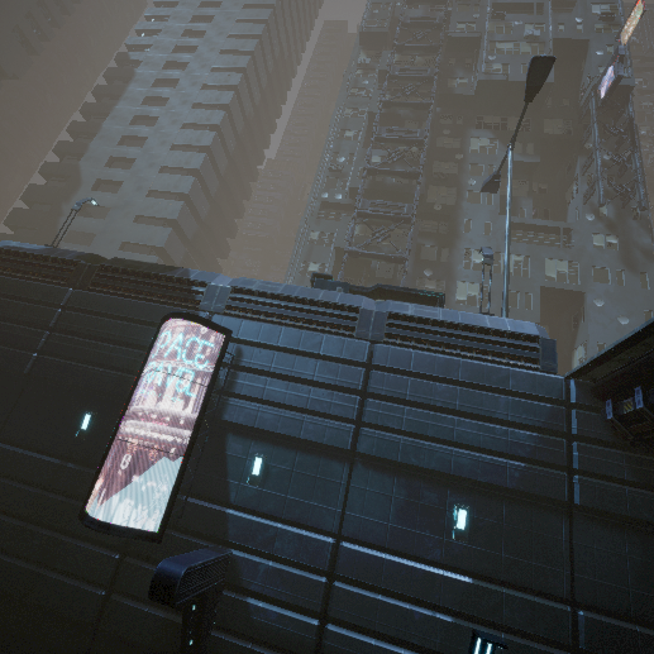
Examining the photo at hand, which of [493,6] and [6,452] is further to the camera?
[493,6]

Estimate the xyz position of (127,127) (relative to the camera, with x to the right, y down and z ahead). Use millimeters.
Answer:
(-20957, -20911, 40052)

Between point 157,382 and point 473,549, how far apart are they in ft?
35.6

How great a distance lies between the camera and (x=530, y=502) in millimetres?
11906

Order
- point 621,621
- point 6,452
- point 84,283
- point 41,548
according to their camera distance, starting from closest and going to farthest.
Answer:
point 621,621, point 41,548, point 6,452, point 84,283

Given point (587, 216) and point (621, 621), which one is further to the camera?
point (587, 216)

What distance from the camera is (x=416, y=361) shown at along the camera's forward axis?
1349 centimetres

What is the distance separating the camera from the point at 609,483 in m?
11.8

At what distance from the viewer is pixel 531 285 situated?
30.0 meters

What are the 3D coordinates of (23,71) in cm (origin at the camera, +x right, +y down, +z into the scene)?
(-3928, -3301, 4832)

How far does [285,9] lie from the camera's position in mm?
50578

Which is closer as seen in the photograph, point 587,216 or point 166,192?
point 587,216

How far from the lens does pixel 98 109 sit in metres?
41.6

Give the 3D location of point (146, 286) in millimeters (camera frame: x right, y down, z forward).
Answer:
(-7278, -1638, 15724)

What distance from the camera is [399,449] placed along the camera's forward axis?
12.4m

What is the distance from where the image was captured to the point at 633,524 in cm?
1158

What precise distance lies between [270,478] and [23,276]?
13.6 meters

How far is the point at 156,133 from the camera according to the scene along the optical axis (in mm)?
39321

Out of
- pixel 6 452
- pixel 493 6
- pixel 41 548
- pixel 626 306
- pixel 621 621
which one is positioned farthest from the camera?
pixel 493 6

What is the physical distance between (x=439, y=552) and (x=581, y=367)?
6.64 metres

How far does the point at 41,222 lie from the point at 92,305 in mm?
28450

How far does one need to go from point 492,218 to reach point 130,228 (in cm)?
3063

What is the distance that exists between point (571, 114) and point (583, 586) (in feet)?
128
